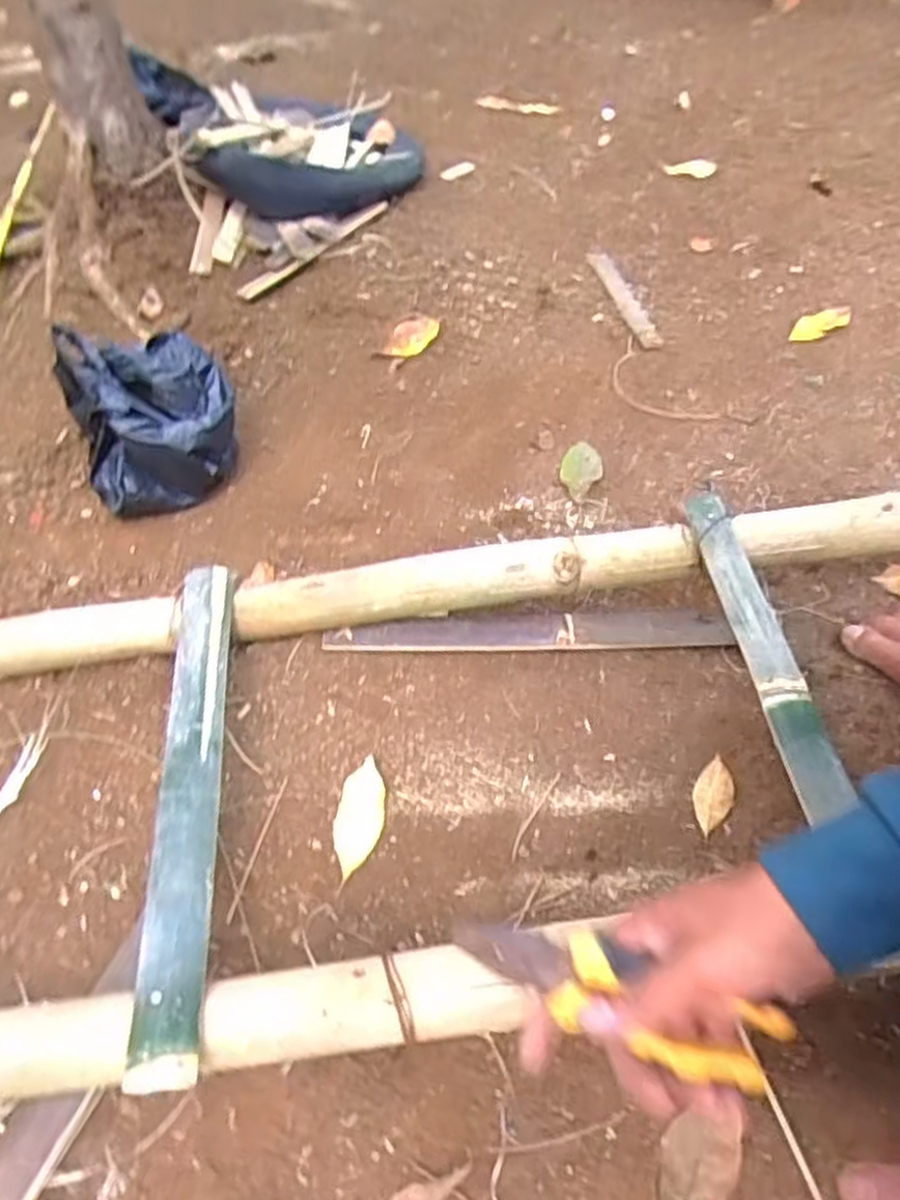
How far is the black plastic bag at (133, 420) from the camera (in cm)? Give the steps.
Opposite edges: (154, 335), (153, 515)
Physical size: about 18.4 cm
Apparent size = sqrt((154 - 153)^2 + (515 - 335)^2) = 180 px
Focal length: about 790 px
Depth = focal length * physical size / apparent size = 790 * 18.4 / 180 = 80.8 cm
